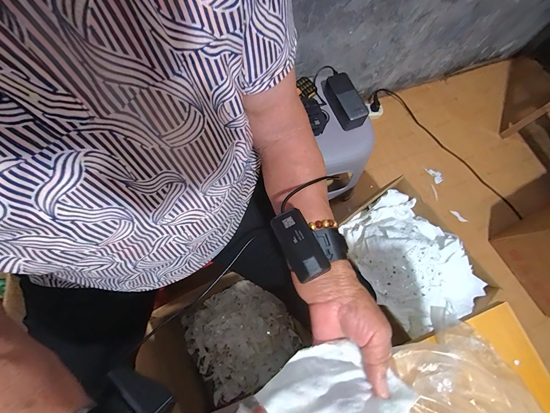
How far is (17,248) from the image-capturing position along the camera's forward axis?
206 millimetres

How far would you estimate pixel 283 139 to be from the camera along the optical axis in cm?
31.3

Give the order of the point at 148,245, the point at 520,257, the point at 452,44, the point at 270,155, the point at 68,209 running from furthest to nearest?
the point at 452,44 > the point at 520,257 > the point at 270,155 > the point at 148,245 > the point at 68,209

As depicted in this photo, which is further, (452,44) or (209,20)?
(452,44)

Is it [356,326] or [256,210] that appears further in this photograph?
[256,210]

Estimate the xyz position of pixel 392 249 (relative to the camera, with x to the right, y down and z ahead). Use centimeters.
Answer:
(26.7, 10.0, 58.6)

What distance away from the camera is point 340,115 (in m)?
0.617

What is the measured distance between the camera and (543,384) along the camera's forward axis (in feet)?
0.997

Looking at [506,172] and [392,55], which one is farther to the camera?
[506,172]

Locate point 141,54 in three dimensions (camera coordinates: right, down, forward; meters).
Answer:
(-0.080, -0.090, 0.153)

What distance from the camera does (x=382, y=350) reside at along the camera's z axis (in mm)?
241

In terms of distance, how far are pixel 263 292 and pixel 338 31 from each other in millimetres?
689

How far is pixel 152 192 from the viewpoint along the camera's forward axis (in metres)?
0.222

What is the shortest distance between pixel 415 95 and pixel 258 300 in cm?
95.2

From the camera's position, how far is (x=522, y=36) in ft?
3.107

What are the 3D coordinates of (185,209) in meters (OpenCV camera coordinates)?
(-0.096, 0.003, 0.275)

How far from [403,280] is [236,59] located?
56.7cm

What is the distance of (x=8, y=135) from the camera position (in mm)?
142

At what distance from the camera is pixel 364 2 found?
1.984 ft

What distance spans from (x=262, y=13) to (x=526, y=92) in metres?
1.294

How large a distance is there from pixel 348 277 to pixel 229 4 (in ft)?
0.808

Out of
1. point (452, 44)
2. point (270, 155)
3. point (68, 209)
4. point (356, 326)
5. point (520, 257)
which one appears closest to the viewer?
point (68, 209)

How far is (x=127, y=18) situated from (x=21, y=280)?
0.446 metres
